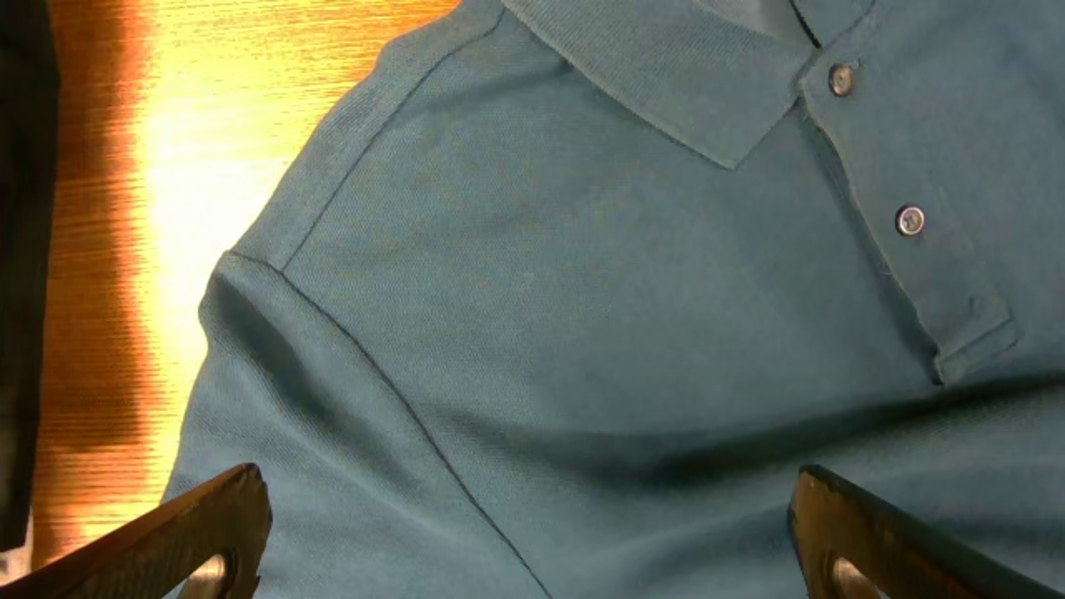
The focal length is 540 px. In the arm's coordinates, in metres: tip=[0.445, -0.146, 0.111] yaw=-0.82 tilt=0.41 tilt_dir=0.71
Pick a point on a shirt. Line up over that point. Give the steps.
Shirt: pixel (589, 297)
Where the gripper would land: (525, 378)
Offset right in the picture ≈ 0.024 m
Offset up in the picture ≈ 0.031 m
Picture right, in the arm's axes = (cos(yaw), sin(yaw)) = (cos(-0.82), sin(-0.82)) = (0.682, -0.731)
Picture up, in the arm's axes = (-sin(yaw), cos(yaw)) = (0.731, 0.682)
Move = offset right · picture right + offset up · picture up = 0.024 · (0.682, -0.731) + 0.031 · (0.731, 0.682) = (0.039, 0.004) m
Goal = tip + move = (0.445, -0.146) + (0.039, 0.004) = (0.484, -0.142) m
Length of the move = √(0.039² + 0.004²) = 0.039 m
Lined up already (within 0.02 m)? 0.039 ≥ 0.02, so no
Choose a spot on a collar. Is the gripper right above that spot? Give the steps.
Collar: pixel (693, 60)
Where the gripper would land: (525, 378)
Offset right in the picture ≈ 0.056 m
Offset up in the picture ≈ 0.111 m
Picture right, in the arm's axes = (cos(yaw), sin(yaw)) = (cos(-0.82), sin(-0.82)) = (0.682, -0.731)
Picture up, in the arm's axes = (-sin(yaw), cos(yaw)) = (0.731, 0.682)
Move = offset right · picture right + offset up · picture up = 0.056 · (0.682, -0.731) + 0.111 · (0.731, 0.682) = (0.119, 0.035) m
Goal = tip + move = (0.445, -0.146) + (0.119, 0.035) = (0.564, -0.111) m
Length of the move = √(0.119² + 0.035²) = 0.124 m
Lined up (within 0.02 m)? 0.124 ≥ 0.02, so no
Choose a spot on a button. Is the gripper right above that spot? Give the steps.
Button: pixel (911, 217)
Where the gripper would land: (525, 378)
Offset right in the picture ≈ 0.130 m
Offset up in the picture ≈ 0.060 m
Picture right, in the arm's axes = (cos(yaw), sin(yaw)) = (cos(-0.82), sin(-0.82)) = (0.682, -0.731)
Picture up, in the arm's axes = (-sin(yaw), cos(yaw)) = (0.731, 0.682)
Move = offset right · picture right + offset up · picture up = 0.130 · (0.682, -0.731) + 0.060 · (0.731, 0.682) = (0.133, -0.054) m
Goal = tip + move = (0.445, -0.146) + (0.133, -0.054) = (0.578, -0.200) m
Length of the move = √(0.133² + (-0.054)²) = 0.144 m
Lined up (within 0.02 m)? 0.144 ≥ 0.02, so no
